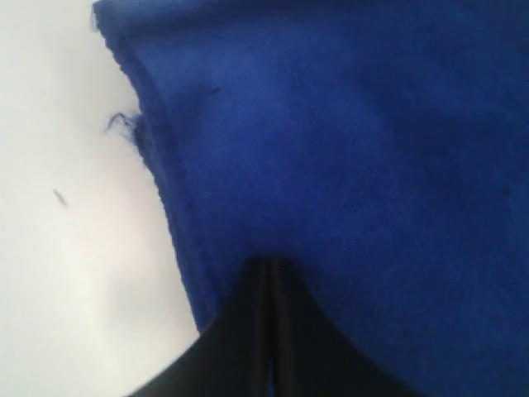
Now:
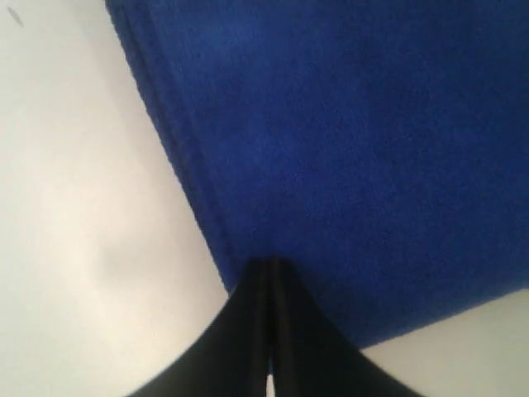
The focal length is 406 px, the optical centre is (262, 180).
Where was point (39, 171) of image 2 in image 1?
[77, 335]
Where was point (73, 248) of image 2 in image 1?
out of view
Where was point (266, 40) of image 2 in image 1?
[305, 221]
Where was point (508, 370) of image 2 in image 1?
out of view
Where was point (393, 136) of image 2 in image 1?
[438, 317]
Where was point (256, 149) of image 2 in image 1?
hidden
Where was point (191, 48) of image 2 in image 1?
[231, 231]
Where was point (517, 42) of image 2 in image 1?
out of view
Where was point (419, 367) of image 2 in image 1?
out of view
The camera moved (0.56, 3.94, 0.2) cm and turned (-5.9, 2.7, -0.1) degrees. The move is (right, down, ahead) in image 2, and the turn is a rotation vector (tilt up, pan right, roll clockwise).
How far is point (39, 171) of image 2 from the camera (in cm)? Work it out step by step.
In image 1: (77, 335)
Lens distortion: small
Without the rotation = (77, 335) rotated by (5.9, -2.7, 0.1) degrees = (60, 291)
Parallax in y = 291 − 171 = 120 px
Pixels from centre = 291 − 180 = 111 px
Depth = (focal length × move down − pixels from centre × move ahead) / parallax = (406 × 3.94 − 111 × 0.2) / 120 = (1599.64 − 22.2) / 120 = 1577.44 / 120 = 13.1 cm
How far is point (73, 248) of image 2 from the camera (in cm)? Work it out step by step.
In image 1: out of view, so can't triangulate
Estimated depth ≈ 13.6 cm
